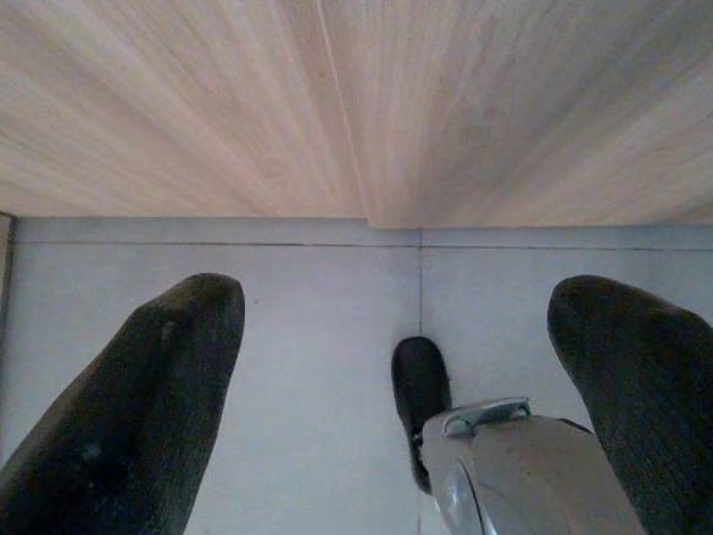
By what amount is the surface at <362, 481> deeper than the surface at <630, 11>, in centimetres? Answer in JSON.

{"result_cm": 46.3}

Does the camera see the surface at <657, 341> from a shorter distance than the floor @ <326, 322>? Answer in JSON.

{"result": true}

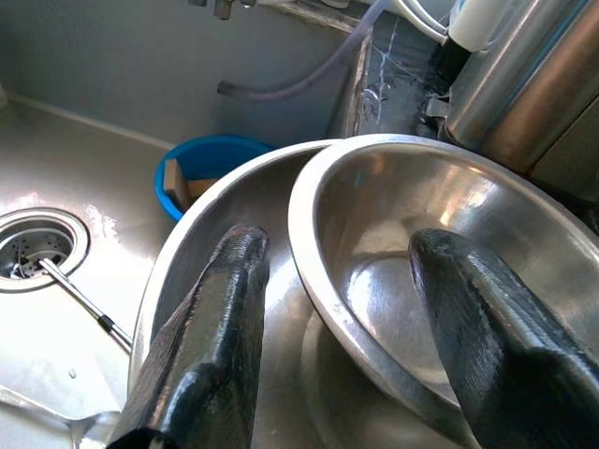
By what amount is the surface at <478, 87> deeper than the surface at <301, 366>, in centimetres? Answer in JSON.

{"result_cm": 7.3}

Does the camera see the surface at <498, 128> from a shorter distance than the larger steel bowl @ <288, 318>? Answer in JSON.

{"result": false}

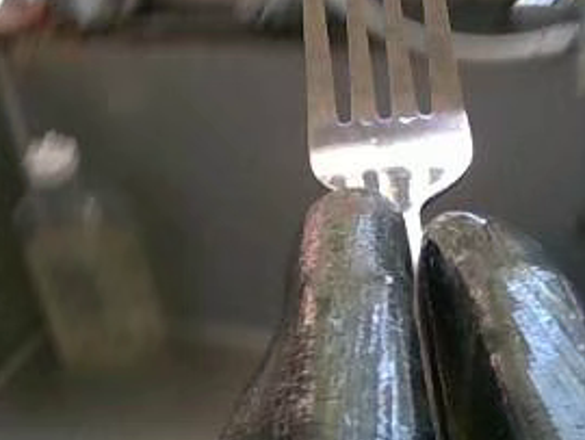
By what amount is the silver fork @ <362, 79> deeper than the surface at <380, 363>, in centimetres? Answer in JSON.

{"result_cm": 7.1}

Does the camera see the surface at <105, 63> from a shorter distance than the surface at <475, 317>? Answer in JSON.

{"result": false}

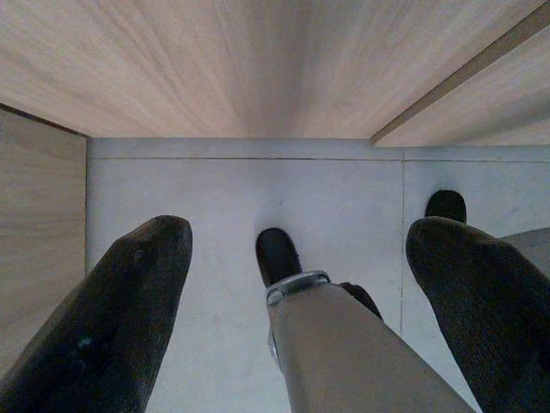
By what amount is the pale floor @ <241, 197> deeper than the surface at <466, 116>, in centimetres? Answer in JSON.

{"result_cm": 23.2}

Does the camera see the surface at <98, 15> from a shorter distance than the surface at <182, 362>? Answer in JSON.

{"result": true}

